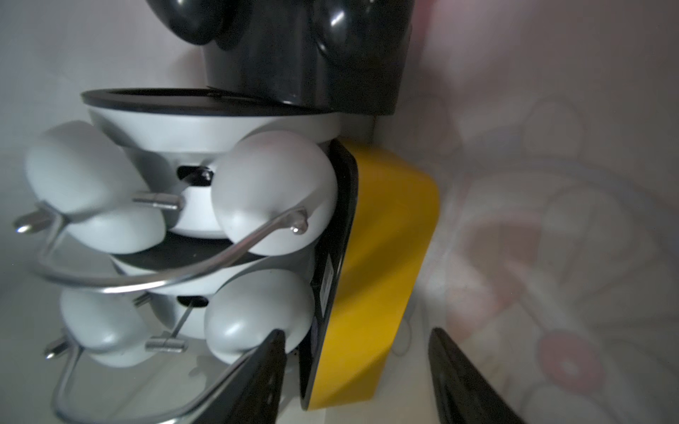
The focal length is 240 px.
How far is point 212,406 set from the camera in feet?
0.19

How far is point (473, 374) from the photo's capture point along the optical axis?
0.07m

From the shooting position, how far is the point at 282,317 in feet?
0.38

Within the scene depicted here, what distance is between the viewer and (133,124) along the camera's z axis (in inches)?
3.50

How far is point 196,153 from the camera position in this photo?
0.10 m

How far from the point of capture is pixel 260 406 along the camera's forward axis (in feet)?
0.25

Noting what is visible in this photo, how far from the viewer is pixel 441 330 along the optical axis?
0.294 ft

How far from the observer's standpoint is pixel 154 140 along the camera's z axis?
0.09 meters

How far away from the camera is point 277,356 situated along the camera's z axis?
86mm
